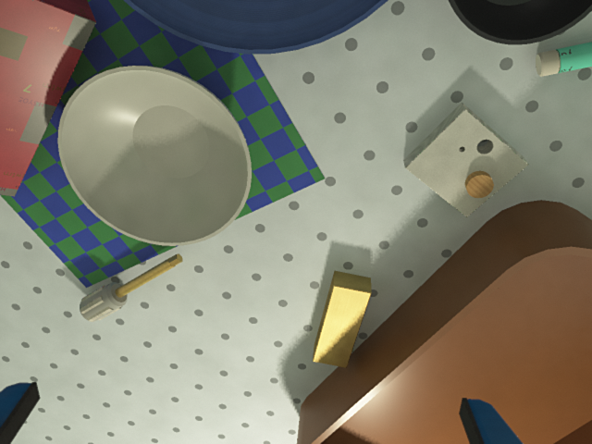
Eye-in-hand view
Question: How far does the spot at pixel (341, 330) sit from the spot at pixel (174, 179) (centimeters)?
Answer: 21.5

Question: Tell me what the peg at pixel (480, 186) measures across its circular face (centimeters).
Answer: 2.1

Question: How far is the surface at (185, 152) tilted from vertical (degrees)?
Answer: 90

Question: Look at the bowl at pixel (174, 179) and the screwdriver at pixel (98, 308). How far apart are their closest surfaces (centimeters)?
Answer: 4.2

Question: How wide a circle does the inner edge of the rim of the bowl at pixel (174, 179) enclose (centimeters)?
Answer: 14.6

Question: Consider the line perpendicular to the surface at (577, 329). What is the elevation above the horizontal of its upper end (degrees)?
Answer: 90

